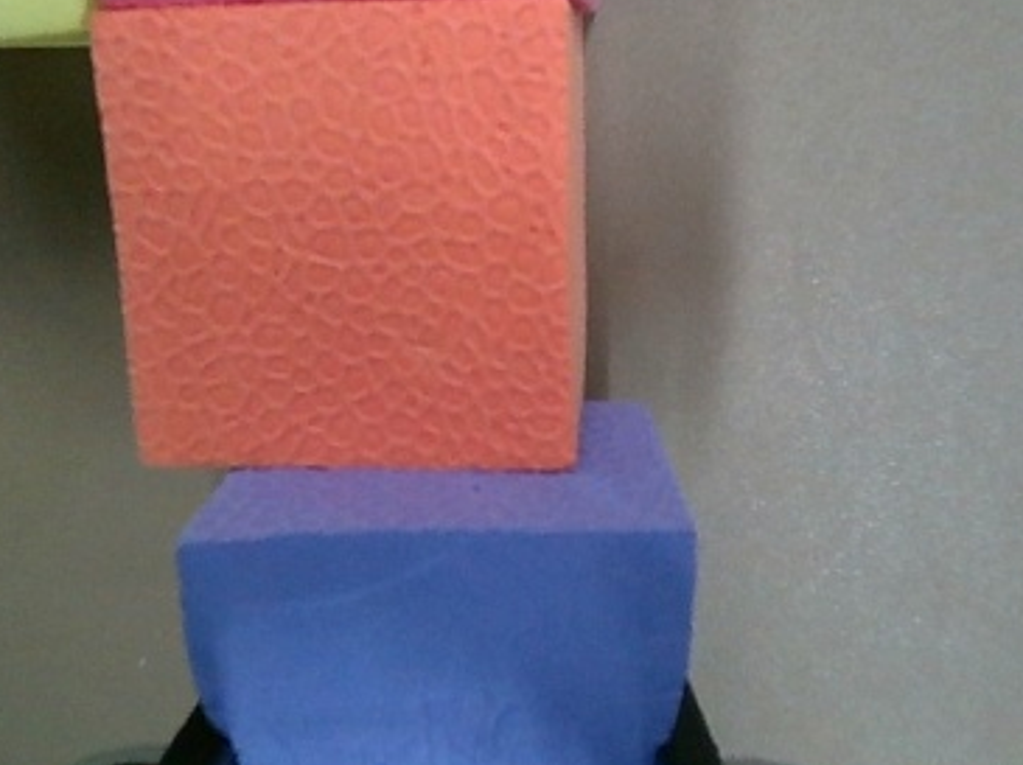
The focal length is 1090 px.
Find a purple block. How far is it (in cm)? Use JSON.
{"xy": [441, 657], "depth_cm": 12.5}
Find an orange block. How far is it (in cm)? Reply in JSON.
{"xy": [346, 175], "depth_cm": 13.3}
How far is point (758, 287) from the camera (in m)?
0.193
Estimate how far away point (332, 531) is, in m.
0.123
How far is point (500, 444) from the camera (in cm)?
13.9
